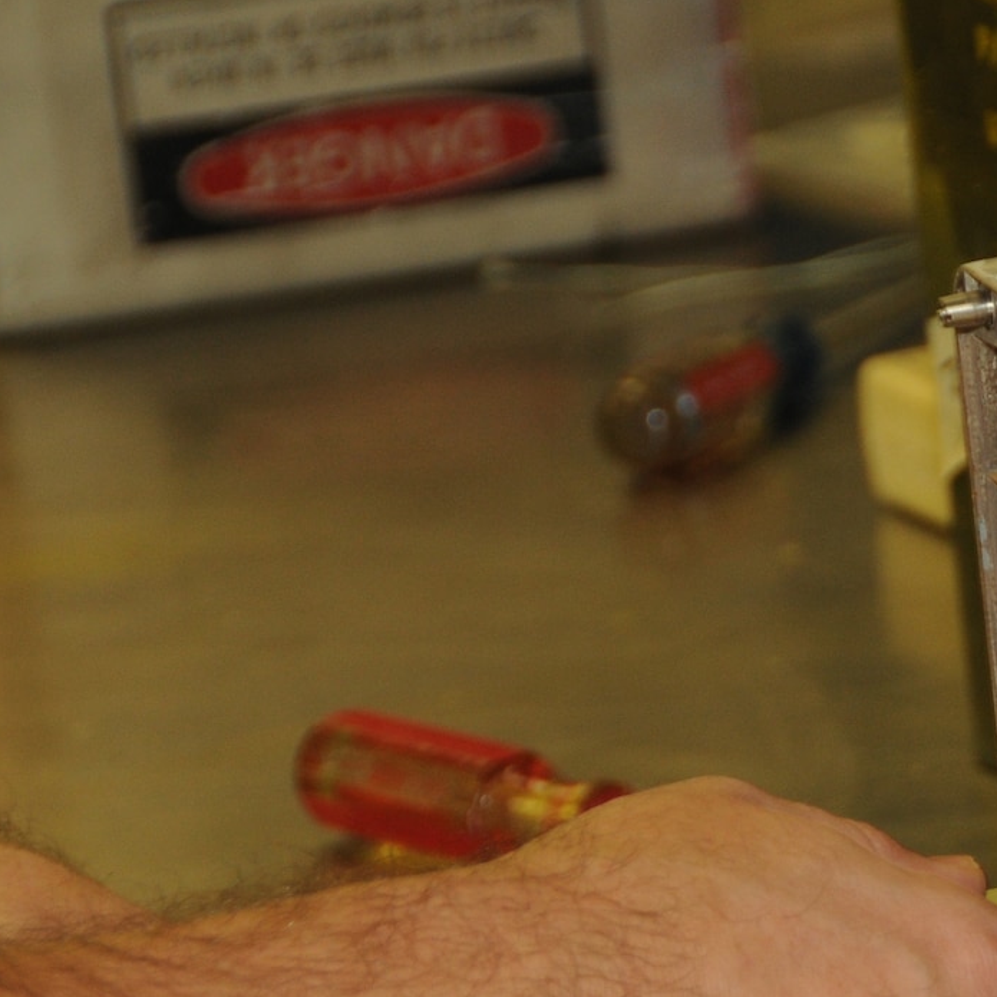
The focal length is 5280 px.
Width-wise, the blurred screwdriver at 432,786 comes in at 1 inch.
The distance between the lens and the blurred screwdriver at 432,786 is 43 inches.
